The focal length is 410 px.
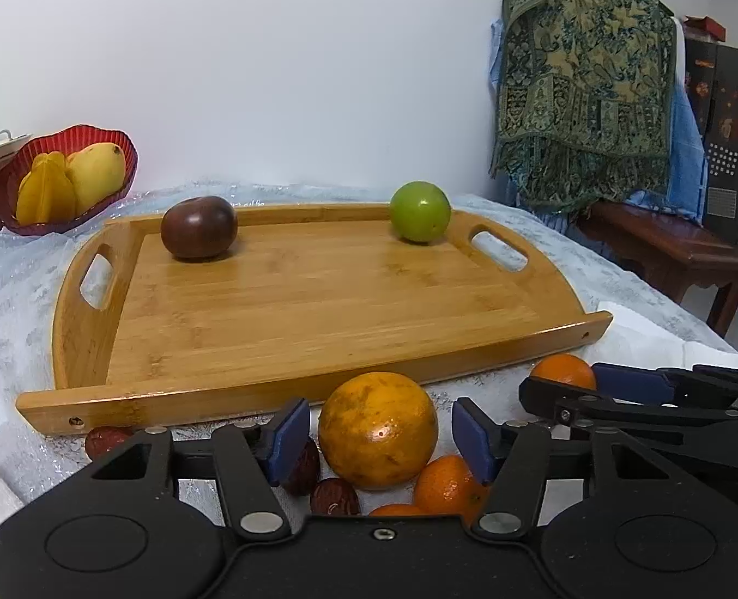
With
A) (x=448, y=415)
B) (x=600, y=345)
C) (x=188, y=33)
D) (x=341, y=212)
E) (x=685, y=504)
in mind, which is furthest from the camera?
(x=188, y=33)

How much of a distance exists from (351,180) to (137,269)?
1.800 feet

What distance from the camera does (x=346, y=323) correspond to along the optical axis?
26.0 cm

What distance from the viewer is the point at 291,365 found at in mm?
189

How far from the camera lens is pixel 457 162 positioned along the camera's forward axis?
0.830m

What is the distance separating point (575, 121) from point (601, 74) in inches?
6.18

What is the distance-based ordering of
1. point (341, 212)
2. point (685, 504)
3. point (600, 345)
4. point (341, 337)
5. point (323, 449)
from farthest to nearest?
point (341, 212) > point (600, 345) > point (341, 337) > point (323, 449) > point (685, 504)

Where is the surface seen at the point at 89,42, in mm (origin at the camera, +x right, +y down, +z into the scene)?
(-491, -448, 470)

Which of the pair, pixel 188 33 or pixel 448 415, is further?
pixel 188 33

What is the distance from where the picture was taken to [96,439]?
146 millimetres

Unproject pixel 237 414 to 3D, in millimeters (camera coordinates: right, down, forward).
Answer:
(-64, 56, 185)

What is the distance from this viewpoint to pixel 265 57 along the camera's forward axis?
60.7 centimetres

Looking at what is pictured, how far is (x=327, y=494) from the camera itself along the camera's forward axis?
15.0 centimetres

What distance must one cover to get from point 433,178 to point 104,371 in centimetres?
76.3

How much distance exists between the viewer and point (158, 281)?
277 mm

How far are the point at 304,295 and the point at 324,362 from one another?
98 mm

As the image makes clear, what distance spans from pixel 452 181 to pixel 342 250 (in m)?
0.572

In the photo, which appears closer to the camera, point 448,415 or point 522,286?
point 448,415

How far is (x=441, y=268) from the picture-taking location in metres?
0.345

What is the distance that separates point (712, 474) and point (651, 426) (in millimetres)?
34

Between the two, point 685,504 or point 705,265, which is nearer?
point 685,504

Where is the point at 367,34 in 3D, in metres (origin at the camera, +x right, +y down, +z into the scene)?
(-0.008, -0.493, 0.641)

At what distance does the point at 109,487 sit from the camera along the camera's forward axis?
0.061 meters
